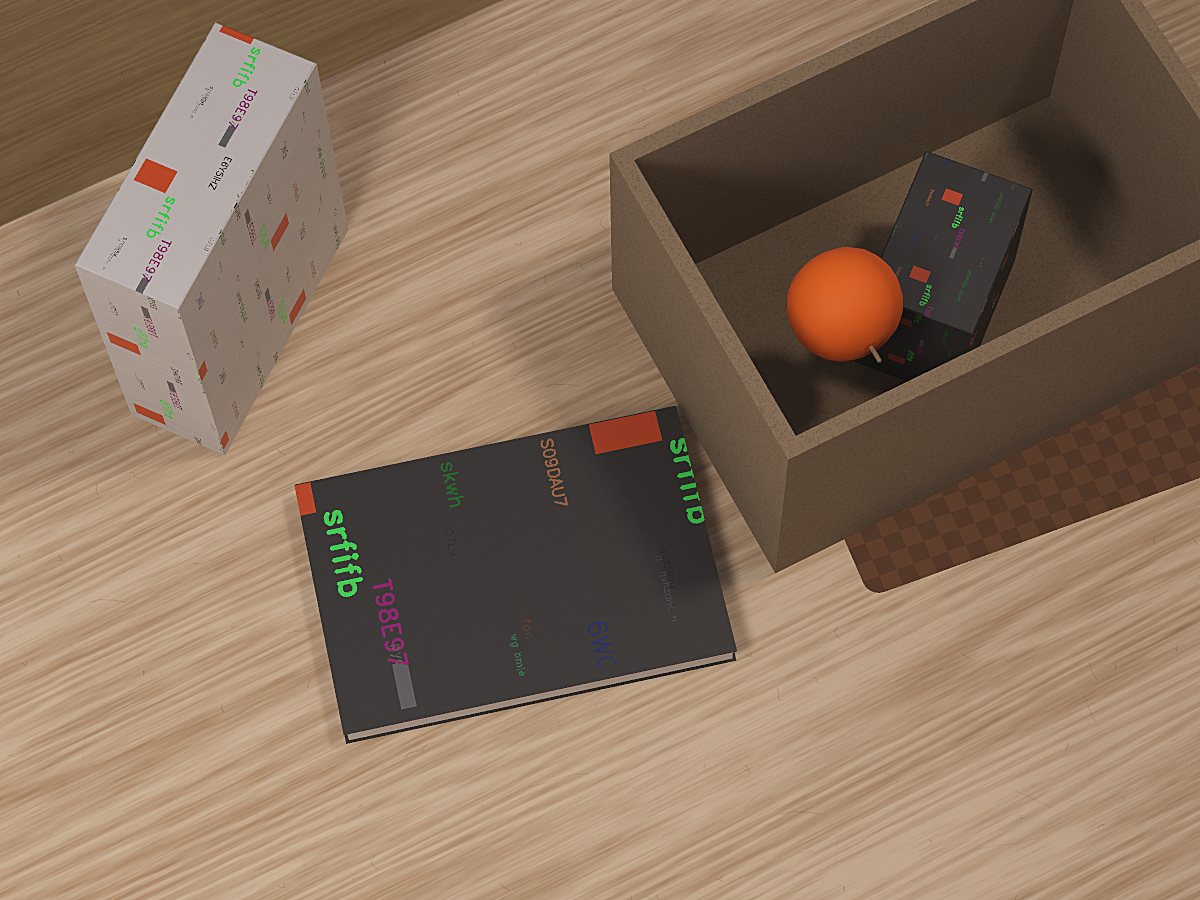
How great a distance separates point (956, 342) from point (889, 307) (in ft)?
0.239

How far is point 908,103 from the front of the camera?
1810mm

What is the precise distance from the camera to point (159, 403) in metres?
1.790

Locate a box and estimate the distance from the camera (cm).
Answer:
(217, 238), 165.2 cm

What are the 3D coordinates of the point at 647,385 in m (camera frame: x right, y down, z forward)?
(0.027, -0.037, 1.836)

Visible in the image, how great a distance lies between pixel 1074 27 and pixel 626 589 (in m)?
0.412

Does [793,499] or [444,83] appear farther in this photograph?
[444,83]

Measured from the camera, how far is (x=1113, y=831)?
5.682ft

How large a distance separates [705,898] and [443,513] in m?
0.262

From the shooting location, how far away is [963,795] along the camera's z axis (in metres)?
1.740

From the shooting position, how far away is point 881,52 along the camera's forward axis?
68.25 inches

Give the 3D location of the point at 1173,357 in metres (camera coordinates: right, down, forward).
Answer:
(0.325, -0.052, 1.802)

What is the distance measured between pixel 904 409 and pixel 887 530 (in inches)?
6.32

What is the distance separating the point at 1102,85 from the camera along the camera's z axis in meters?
1.815

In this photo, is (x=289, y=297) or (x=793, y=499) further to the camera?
(x=289, y=297)

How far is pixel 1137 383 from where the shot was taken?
71.31 inches

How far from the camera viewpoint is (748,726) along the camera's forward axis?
175.7 cm
